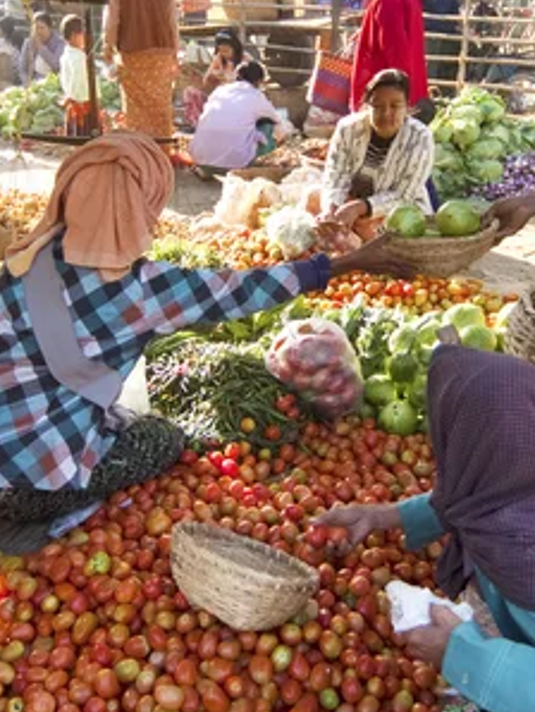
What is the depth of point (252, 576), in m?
2.119
